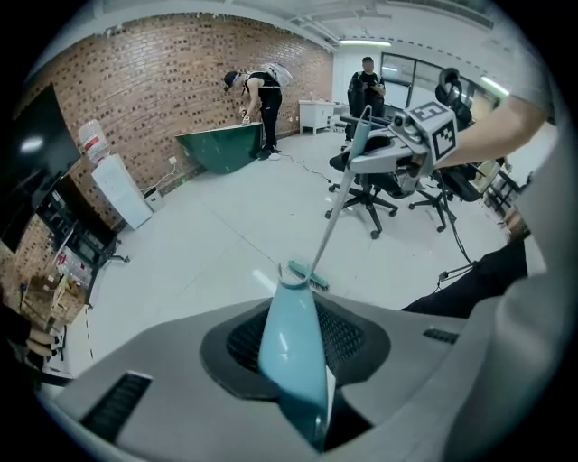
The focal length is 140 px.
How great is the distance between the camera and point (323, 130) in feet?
10.675

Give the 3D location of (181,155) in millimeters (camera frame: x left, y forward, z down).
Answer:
(1439, 1384, -953)

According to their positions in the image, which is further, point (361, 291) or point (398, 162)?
point (361, 291)

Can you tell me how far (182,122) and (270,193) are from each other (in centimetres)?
153.7

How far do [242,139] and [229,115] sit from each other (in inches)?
25.16

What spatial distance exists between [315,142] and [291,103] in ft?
3.518

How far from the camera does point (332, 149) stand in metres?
2.123

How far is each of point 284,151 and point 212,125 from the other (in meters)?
1.175

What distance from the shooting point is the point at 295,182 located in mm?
1391

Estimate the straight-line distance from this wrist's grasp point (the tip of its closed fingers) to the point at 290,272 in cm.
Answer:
67.9

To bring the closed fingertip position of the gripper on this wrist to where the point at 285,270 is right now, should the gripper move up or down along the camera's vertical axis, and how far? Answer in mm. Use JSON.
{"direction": "down", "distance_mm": 195}

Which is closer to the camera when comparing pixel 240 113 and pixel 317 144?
pixel 240 113

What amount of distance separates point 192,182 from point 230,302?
170.2cm

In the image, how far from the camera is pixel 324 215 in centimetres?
105.2

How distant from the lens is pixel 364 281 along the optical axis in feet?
2.265

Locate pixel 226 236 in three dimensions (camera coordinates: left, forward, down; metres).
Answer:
(0.469, 0.944, 0.068)

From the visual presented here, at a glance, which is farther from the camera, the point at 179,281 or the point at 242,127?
the point at 242,127

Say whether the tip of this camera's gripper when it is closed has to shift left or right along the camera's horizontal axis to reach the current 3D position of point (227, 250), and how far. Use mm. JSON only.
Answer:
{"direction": "left", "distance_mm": 435}

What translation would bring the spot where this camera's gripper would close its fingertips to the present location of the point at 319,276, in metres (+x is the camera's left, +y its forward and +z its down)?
(-0.155, 0.617, 0.222)

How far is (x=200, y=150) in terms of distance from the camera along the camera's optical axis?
124.9cm

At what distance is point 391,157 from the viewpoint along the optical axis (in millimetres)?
158

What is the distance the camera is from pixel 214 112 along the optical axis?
1408 millimetres

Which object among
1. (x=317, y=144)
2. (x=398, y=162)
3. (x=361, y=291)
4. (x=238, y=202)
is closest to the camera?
(x=398, y=162)

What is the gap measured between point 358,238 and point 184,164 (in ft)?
7.251

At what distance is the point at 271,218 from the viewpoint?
104.9 centimetres

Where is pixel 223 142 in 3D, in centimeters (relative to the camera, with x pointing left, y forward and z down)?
(76.5, 132.1, -98.6)

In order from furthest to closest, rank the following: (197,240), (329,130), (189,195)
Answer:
(329,130) > (189,195) > (197,240)
